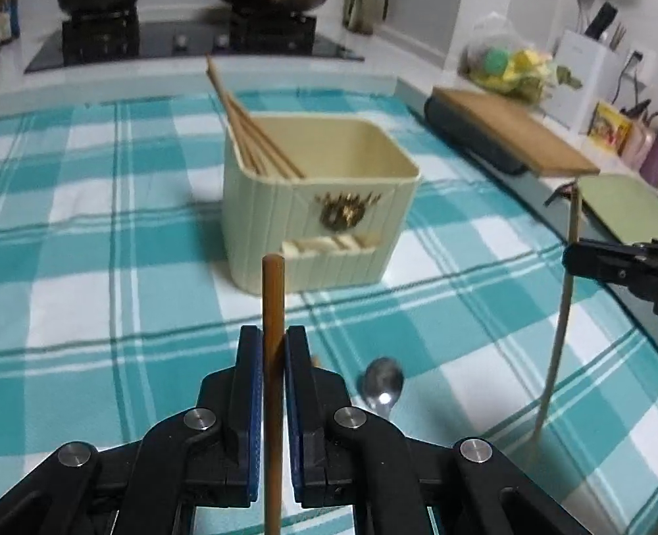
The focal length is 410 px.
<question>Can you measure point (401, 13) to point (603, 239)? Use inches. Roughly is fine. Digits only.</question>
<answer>37</answer>
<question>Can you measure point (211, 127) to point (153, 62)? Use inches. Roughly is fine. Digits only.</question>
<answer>9</answer>
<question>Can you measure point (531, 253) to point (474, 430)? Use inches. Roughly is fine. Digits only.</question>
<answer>12</answer>
